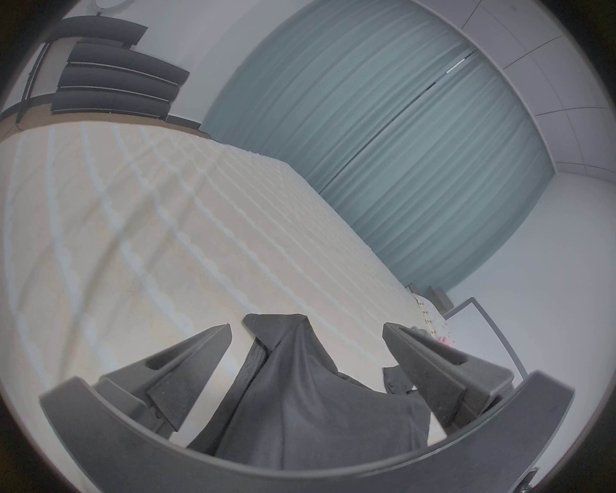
depth from camera for the spot at [336, 348] It's about 25.8 centimetres away.
Depth check: is the spot at [260, 219] in front of the spot at [255, 169] from the camera's point of view? True or false? True.
For my depth test, please say which of the spot at [162, 218] and the spot at [204, 356] is the farther object. It's the spot at [162, 218].
